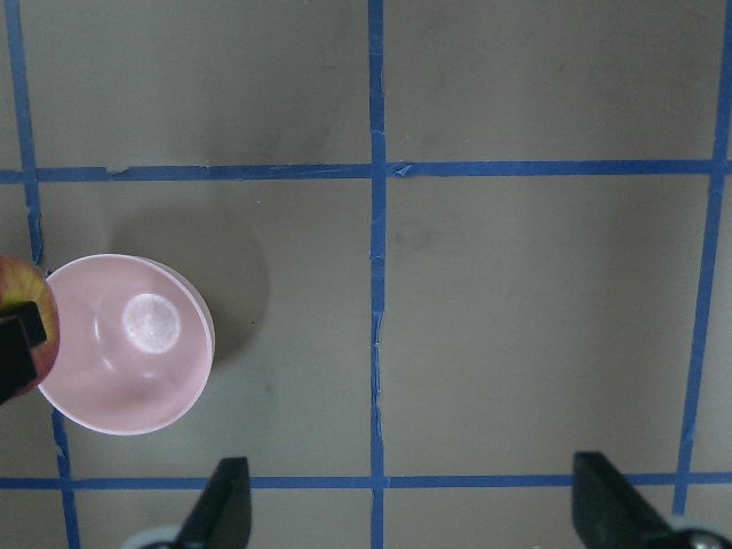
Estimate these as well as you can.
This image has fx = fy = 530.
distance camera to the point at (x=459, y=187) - 14.5 inches
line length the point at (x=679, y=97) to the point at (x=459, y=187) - 6.3 inches
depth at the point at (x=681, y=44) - 13.8 inches
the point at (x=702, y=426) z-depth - 15.8 inches
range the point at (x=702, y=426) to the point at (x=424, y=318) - 9.1 inches
